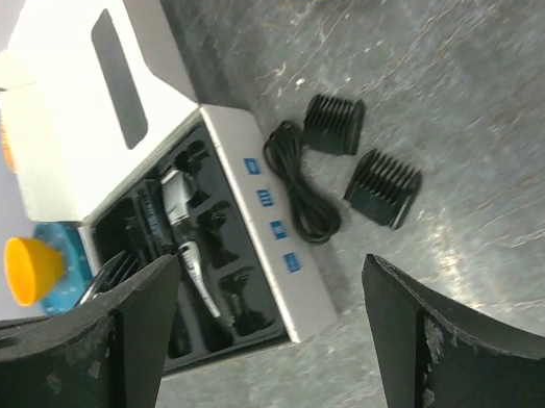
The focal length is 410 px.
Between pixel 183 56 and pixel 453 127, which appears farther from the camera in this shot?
pixel 183 56

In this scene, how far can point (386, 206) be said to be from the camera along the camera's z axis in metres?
0.298

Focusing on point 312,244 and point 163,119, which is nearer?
point 312,244

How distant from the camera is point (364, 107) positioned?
312 mm

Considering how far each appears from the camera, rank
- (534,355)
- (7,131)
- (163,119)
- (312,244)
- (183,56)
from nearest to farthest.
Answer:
1. (534,355)
2. (312,244)
3. (163,119)
4. (183,56)
5. (7,131)

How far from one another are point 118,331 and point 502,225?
9.80 inches

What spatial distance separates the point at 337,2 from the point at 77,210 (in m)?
0.380

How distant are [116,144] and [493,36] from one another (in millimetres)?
355

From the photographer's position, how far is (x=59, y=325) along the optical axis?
3.36 inches

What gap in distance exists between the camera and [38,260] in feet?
2.070

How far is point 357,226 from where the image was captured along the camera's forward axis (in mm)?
327

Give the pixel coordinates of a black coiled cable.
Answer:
(299,182)

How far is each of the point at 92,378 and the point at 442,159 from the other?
26.1cm

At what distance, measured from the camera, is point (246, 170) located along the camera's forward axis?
339mm

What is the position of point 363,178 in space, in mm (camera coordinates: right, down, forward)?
(69, -19, 309)

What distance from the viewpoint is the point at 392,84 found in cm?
29.7

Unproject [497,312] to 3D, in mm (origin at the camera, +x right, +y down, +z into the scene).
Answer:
(149, 72, 266)

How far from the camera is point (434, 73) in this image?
0.911 feet
